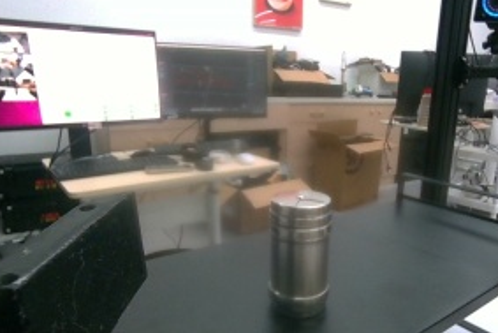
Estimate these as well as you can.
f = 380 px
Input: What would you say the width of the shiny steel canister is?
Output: 37 mm
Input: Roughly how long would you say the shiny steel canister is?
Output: 82 mm
